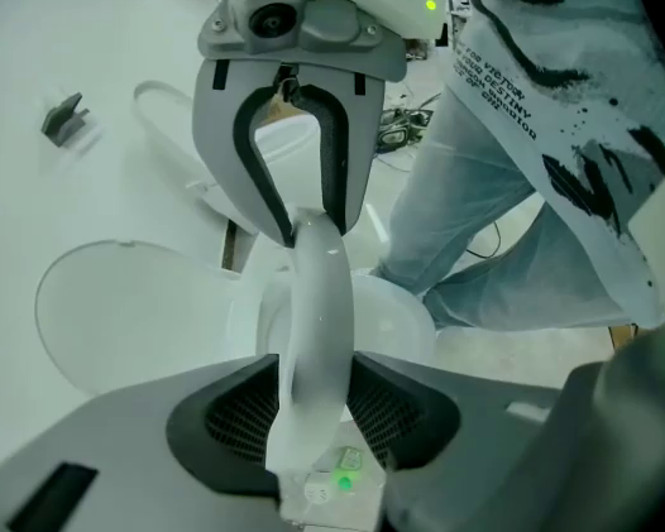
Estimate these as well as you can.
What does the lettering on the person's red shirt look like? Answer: Shirt's white, with small black capitals.
Which of these two is further from the camera: the glossy white plastic toilet seat near <323, 310>, pixel <181, 233>? Answer: Looking at the glossy white plastic toilet seat near <323, 310> and pixel <181, 233>, the one further back is pixel <181, 233>.
Would you say pixel <355, 109> lies more than 50 mm from where the camera is? Answer: yes
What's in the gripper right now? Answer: It's gripping a glossy white curved piece that looks like part of a toilet seat.
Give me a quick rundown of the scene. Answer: Two grey grippers face each other around a glossy white curved piece, with a white toilet bowl behind it. A person in light blue jeans stands on the right, and there's a small black object against the pale surface on the left. Some cables and clutter are visible in the background.
